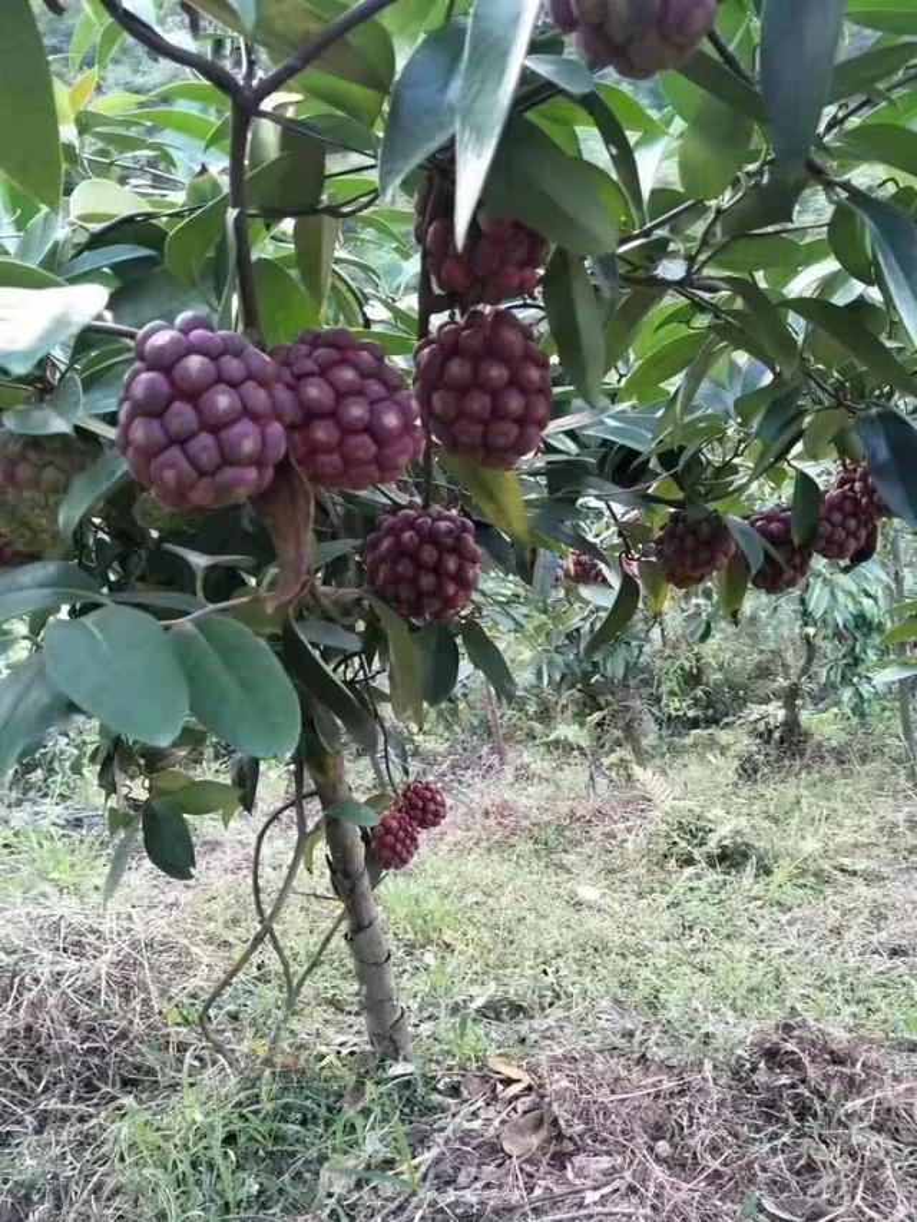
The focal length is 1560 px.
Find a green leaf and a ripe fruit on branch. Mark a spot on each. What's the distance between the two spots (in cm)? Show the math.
Green leaf: at (421, 106), depth ≈ 81.0 cm
Ripe fruit on branch: at (202, 414), depth ≈ 83.1 cm
Gap across the image ≈ 19.6 cm
Depth gap = 83.1 − 81.0 = 2.1 cm
Distance = √(gap across the image² + depth gap²) = √(19.6² + 2.1²) = 19.7 cm
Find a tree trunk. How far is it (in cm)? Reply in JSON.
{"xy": [361, 916], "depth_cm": 211.4}
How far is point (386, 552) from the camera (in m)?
1.313
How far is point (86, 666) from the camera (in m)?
0.870
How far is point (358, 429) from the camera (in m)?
0.896
